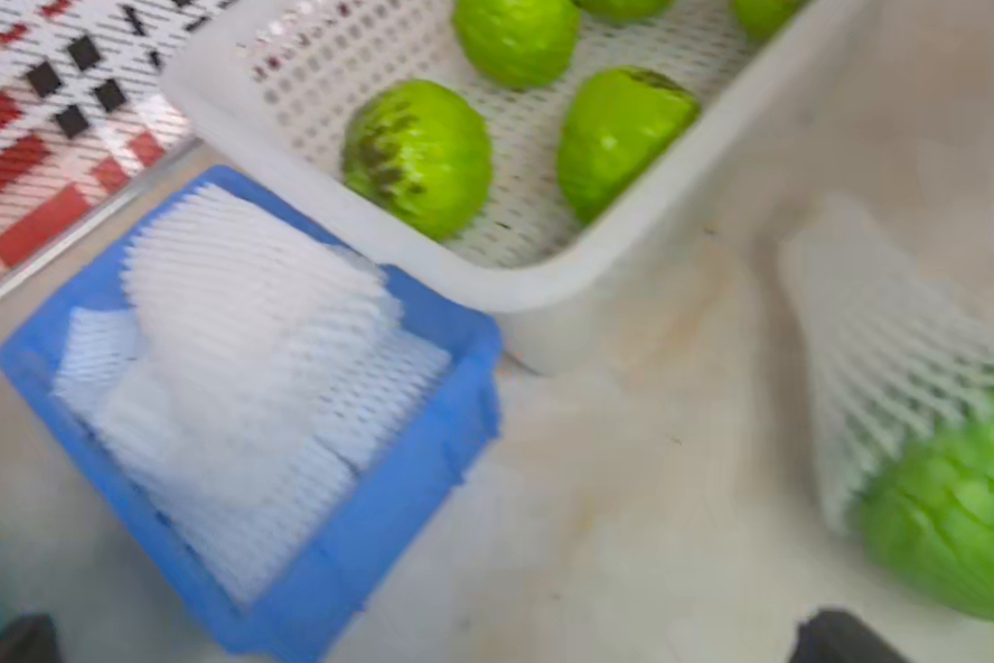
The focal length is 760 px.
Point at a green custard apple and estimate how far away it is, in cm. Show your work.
Location: (419, 139)
Opposite edges: (356, 113), (488, 192)
Size in the image = √((488 − 356)² + (192 − 113)²) = 154 px
True size ≈ 7.1 cm
Depth = focal length × true size / size in the image = 760 × 7.1 / 154 = 35.0 cm
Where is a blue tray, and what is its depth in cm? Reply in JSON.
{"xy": [299, 615], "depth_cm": 24.4}
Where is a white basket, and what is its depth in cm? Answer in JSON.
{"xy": [344, 27], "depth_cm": 43.2}
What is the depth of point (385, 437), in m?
0.277
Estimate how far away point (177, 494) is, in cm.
26.4
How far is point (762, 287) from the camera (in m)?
0.327
